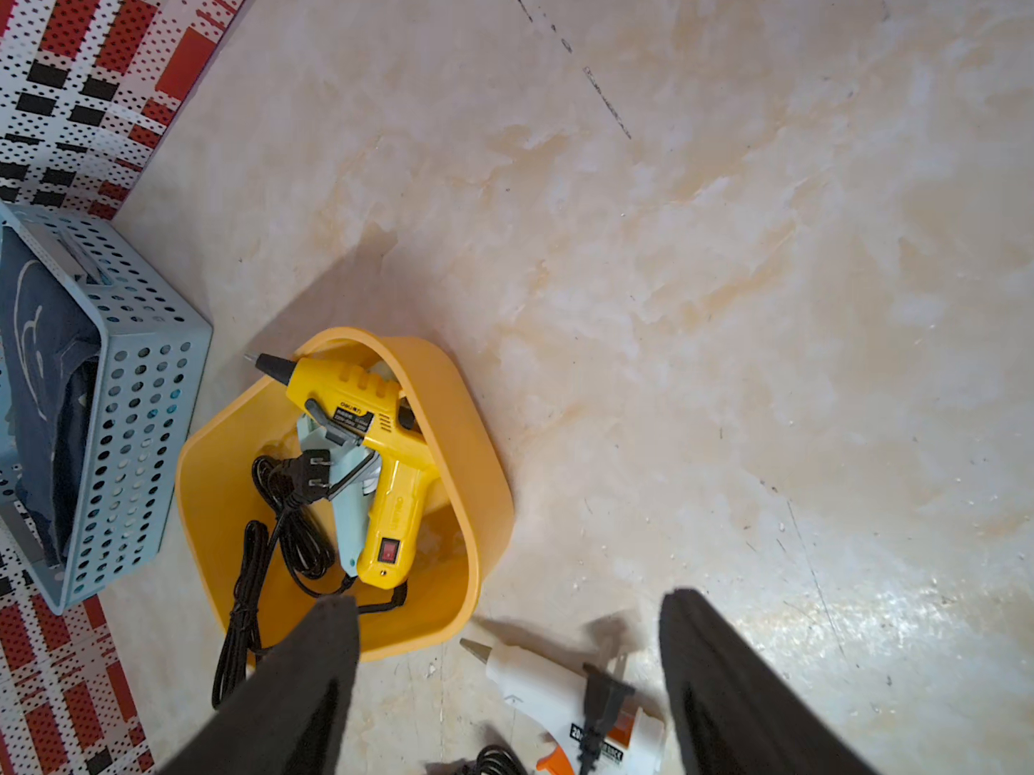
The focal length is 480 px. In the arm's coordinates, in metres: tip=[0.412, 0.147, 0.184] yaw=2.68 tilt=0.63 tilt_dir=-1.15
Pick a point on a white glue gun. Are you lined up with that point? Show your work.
White glue gun: at (538, 684)
Going straight down, the gripper lands at: (670, 442)
Gap right in the image ≈ -0.067 m
Gap up in the image ≈ -0.141 m
Image right, in the arm's axes = (cos(yaw), sin(yaw)) = (cos(2.68), sin(2.68)) = (-0.895, 0.445)
Image up, in the arm's axes = (-sin(yaw), cos(yaw)) = (-0.445, -0.895)
Move = gap right * image right + gap up * image up = -0.067 * (-0.895, 0.445) + (-0.141) * (-0.445, -0.895) = (0.123, 0.096) m
Goal = tip + move = (0.412, 0.147) + (0.123, 0.096) = (0.535, 0.243) m
Distance to move = sqrt(0.123^2 + 0.096^2) = 0.156 m
Lined up (within 0.02 m)? 0.156 >= 0.02, so no
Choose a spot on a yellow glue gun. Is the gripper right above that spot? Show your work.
Yellow glue gun: at (338, 393)
Going straight down, the gripper lands at: (670, 442)
Gap right in the image ≈ -0.163 m
Gap up in the image ≈ 0.020 m
Image right, in the arm's axes = (cos(yaw), sin(yaw)) = (cos(2.68), sin(2.68)) = (-0.895, 0.445)
Image up, in the arm's axes = (-sin(yaw), cos(yaw)) = (-0.445, -0.895)
Move = gap right * image right + gap up * image up = -0.163 * (-0.895, 0.445) + 0.020 * (-0.445, -0.895) = (0.137, -0.090) m
Goal = tip + move = (0.412, 0.147) + (0.137, -0.090) = (0.549, 0.057) m
Distance to move = sqrt(0.137^2 + (-0.090)^2) = 0.164 m
Lined up (within 0.02 m)? 0.164 >= 0.02, so no
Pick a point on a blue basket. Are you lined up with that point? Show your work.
Blue basket: at (153, 331)
Going straight down, the gripper lands at: (670, 442)
Gap right in the image ≈ -0.371 m
Gap up in the image ≈ 0.048 m
Image right, in the arm's axes = (cos(yaw), sin(yaw)) = (cos(2.68), sin(2.68)) = (-0.895, 0.445)
Image up, in the arm's axes = (-sin(yaw), cos(yaw)) = (-0.445, -0.895)
Move = gap right * image right + gap up * image up = -0.371 * (-0.895, 0.445) + 0.048 * (-0.445, -0.895) = (0.311, -0.208) m
Goal = tip + move = (0.412, 0.147) + (0.311, -0.208) = (0.723, -0.061) m
Distance to move = sqrt(0.311^2 + (-0.208)^2) = 0.374 m
Lined up (within 0.02 m)? 0.374 >= 0.02, so no
